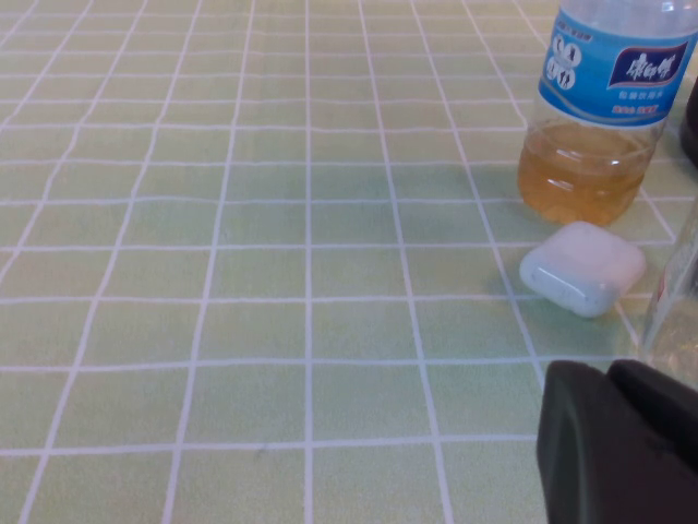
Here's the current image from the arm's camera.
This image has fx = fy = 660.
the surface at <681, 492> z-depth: 7 cm.
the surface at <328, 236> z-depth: 34 cm.
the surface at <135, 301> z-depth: 31 cm.
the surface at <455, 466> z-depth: 24 cm.
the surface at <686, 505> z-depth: 7 cm.
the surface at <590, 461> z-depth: 8 cm.
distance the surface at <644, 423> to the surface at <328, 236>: 26 cm.
